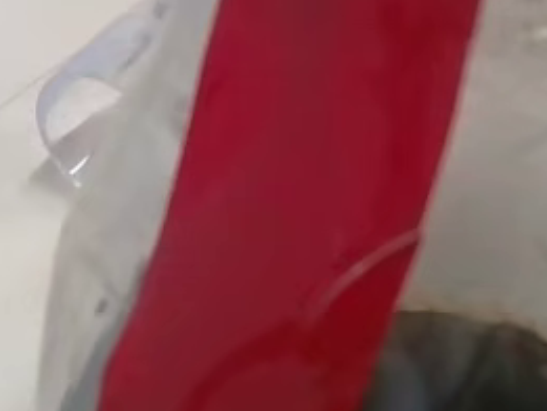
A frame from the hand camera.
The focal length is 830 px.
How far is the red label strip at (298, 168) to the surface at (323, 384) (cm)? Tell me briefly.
Looks like 3.4cm.

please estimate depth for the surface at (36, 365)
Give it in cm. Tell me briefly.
Maybe 26.2cm.

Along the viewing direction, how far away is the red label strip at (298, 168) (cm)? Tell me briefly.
Looks like 9.9cm.

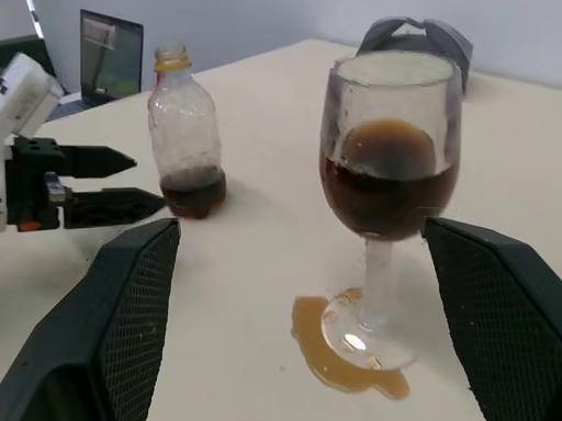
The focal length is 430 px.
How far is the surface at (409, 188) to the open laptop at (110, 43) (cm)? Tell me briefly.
Looks like 88.3cm.

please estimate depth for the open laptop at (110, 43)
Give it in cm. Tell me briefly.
Maybe 88.6cm.

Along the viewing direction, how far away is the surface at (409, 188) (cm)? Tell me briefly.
Looks like 18.7cm.

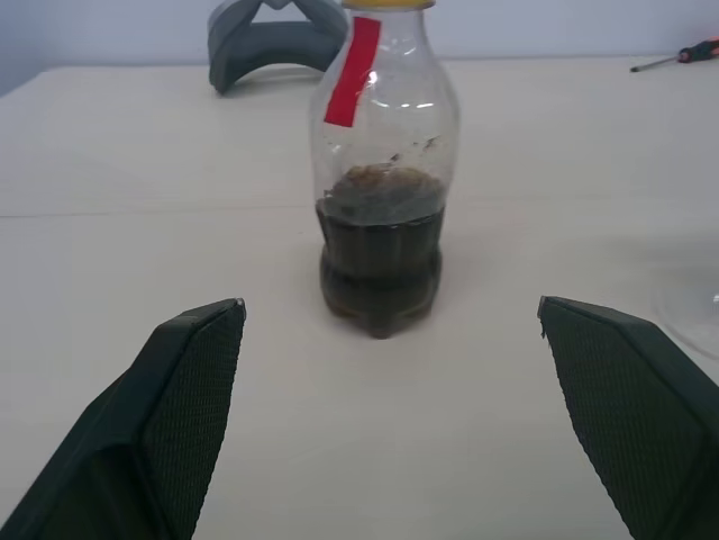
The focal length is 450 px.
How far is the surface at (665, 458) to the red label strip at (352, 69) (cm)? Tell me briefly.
Looks like 14.0cm.

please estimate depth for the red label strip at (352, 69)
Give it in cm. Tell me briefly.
Maybe 15.3cm.

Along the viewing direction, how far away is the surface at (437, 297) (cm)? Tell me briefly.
Looks like 23.7cm.

